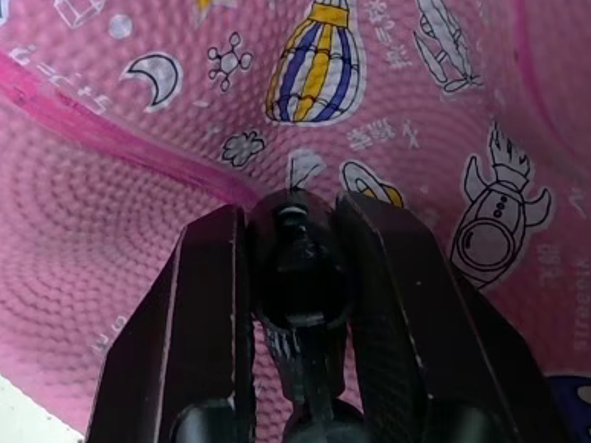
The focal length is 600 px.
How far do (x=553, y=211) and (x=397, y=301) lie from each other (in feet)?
0.118

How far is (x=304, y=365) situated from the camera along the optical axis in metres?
0.090

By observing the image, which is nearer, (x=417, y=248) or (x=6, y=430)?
(x=417, y=248)

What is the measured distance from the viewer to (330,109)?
102mm

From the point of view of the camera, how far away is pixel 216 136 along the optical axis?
0.092 meters

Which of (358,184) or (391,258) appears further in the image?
(358,184)

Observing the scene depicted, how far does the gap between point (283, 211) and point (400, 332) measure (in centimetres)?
2.8

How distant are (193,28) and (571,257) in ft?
0.209

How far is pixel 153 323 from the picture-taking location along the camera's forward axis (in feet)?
0.230

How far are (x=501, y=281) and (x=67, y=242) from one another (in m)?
0.068

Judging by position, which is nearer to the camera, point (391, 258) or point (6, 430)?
point (391, 258)

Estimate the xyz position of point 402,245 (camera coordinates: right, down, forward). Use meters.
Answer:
(0.014, 0.003, 0.081)

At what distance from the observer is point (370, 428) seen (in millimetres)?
88

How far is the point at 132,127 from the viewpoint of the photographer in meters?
0.079

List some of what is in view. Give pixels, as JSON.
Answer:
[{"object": "needle", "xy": [301, 257]}]

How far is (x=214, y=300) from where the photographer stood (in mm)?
72

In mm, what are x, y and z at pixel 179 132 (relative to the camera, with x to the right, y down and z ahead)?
(-17, -13, 86)

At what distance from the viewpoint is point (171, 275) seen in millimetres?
77
